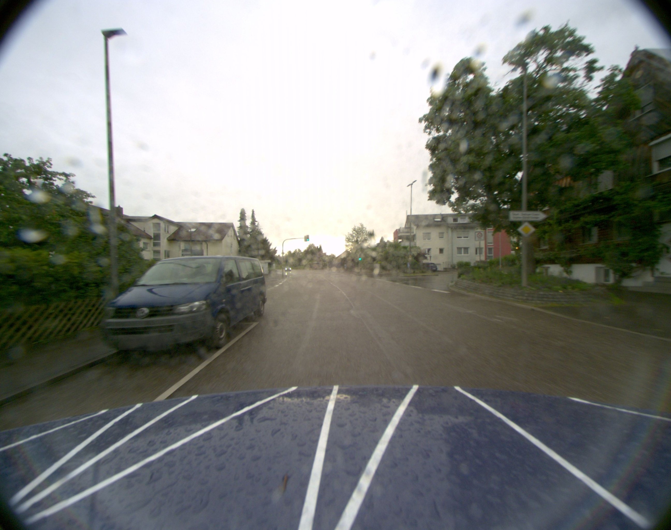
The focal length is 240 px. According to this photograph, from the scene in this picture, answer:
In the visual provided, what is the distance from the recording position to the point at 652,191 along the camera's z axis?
9419 mm

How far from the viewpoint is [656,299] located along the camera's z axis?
817cm

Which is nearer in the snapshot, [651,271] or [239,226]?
[651,271]

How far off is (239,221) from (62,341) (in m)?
48.8

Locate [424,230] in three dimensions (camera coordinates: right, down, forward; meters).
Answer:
(15.73, -6.67, 42.00)

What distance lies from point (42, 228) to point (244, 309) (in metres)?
10.2

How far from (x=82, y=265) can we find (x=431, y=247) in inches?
1692

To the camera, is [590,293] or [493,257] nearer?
[590,293]

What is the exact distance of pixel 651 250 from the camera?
939 cm

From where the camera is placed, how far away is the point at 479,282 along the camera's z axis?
1172cm

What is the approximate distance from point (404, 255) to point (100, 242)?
33796 mm

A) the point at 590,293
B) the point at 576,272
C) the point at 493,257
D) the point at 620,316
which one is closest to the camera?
the point at 620,316

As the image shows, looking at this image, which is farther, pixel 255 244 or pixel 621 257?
pixel 255 244

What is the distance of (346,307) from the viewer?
9.42 meters

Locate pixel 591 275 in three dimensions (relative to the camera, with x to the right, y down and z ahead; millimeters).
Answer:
(13153, 393, 12156)

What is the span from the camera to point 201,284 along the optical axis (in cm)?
490

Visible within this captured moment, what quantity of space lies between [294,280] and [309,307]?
19752mm

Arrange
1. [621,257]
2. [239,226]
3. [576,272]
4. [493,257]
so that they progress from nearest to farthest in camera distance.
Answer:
[621,257] < [576,272] < [493,257] < [239,226]

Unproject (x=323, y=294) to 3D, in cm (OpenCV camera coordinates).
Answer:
(-78, 157, 1374)

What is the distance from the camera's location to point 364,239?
2092 inches

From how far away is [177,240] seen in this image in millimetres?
35851

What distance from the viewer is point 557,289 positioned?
780 cm

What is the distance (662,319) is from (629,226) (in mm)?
6751
